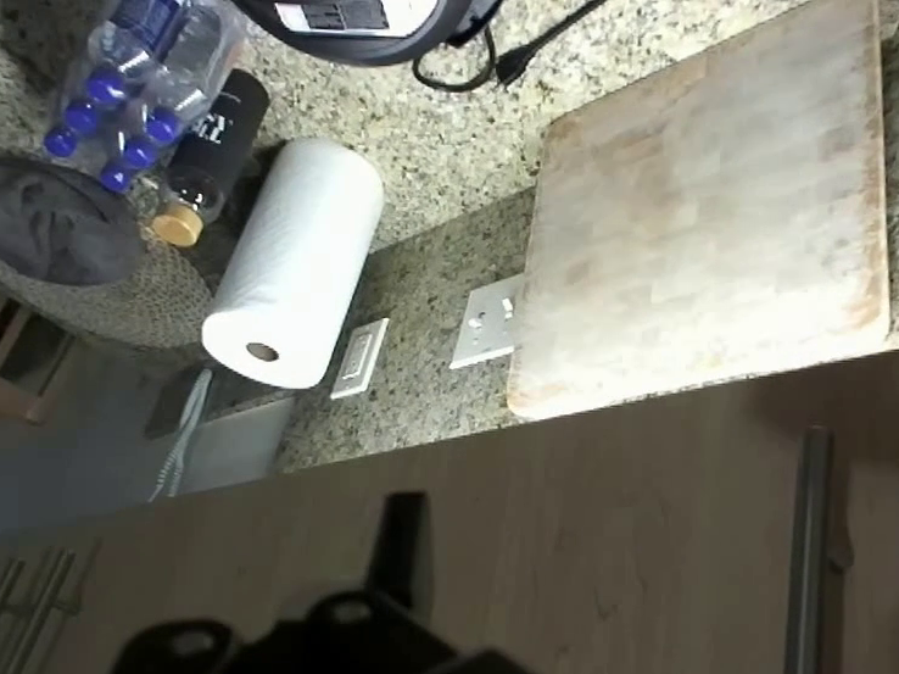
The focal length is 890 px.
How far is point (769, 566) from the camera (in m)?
0.33
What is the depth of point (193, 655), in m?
0.10
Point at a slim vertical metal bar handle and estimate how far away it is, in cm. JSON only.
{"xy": [15, 564], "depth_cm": 75.5}
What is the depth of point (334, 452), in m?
1.15
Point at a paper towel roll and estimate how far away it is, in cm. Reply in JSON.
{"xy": [291, 276], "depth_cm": 108.3}
